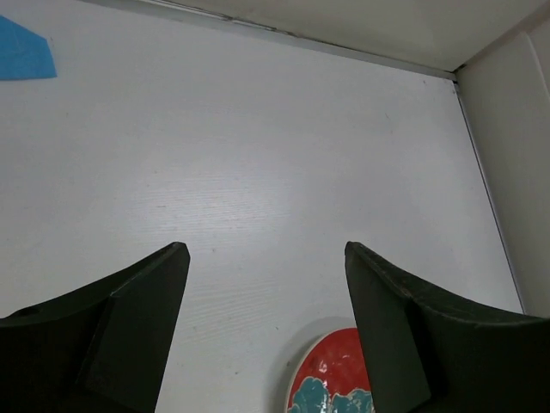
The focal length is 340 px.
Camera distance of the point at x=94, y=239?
The camera is 0.360m from the point at x=94, y=239.
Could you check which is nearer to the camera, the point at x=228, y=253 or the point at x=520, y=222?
The point at x=228, y=253, I think.
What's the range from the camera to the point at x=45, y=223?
It's about 0.343m away.
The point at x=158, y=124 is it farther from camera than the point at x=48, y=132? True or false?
true
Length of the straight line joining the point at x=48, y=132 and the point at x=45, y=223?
About 0.101m, straight-line.
